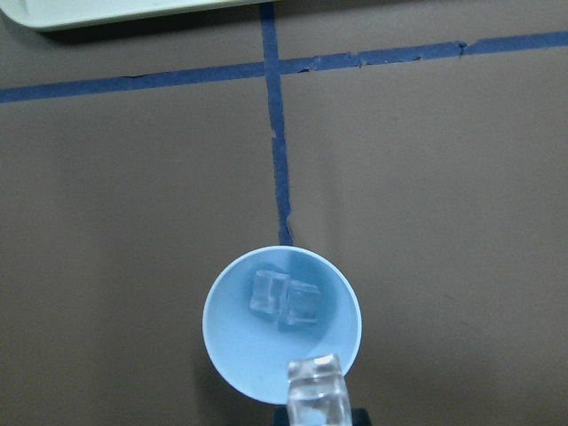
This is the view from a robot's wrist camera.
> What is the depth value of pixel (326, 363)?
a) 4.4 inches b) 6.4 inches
b
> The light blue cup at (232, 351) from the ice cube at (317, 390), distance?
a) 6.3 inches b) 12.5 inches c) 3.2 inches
c
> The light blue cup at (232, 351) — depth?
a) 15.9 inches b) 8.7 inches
b
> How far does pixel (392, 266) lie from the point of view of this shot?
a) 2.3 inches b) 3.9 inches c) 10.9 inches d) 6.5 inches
c
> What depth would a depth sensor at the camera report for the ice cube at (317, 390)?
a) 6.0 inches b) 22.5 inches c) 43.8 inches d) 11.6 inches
a
